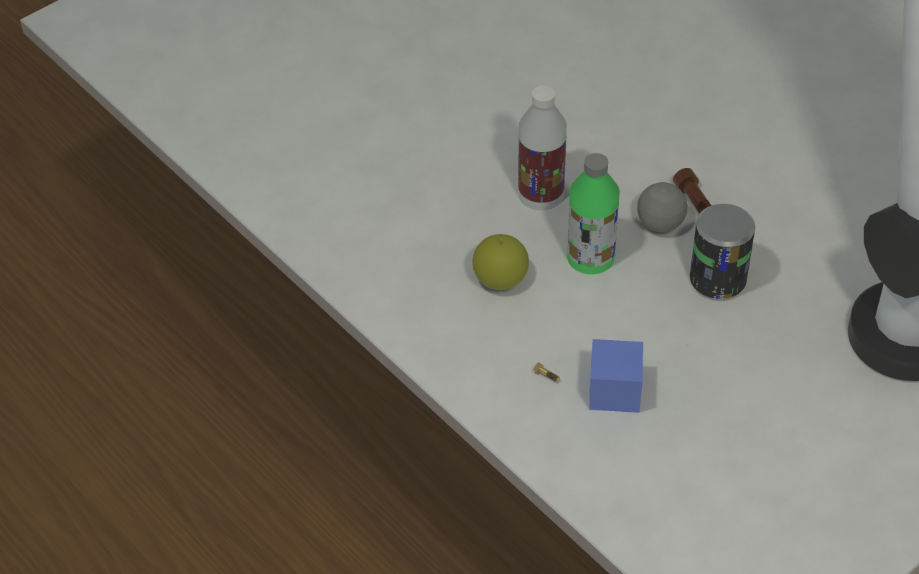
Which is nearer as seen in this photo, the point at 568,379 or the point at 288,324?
the point at 568,379

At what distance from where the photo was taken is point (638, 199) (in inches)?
93.08

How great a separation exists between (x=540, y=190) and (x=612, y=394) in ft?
1.149

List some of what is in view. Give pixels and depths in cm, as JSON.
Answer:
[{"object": "bottle", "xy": [542, 152], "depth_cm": 227.0}, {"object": "bolt", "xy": [546, 372], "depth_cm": 215.9}]

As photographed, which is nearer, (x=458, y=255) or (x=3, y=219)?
(x=458, y=255)

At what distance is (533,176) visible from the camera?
7.571ft

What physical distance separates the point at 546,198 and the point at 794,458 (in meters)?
0.504

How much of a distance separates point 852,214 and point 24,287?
60.70 inches

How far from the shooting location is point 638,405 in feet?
6.939

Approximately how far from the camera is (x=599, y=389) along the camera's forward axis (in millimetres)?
2098

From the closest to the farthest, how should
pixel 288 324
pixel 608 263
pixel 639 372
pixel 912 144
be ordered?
pixel 912 144 < pixel 639 372 < pixel 608 263 < pixel 288 324

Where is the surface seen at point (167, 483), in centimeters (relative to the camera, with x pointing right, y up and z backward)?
(-48.0, -32.4, -284.5)

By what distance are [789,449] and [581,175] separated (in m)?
0.428

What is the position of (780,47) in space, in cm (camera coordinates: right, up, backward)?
(47.6, 35.4, -256.2)

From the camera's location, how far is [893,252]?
203.0 centimetres

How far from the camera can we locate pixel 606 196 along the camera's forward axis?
2180mm

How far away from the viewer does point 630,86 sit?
2.512m

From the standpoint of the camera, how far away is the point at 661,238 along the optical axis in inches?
91.17
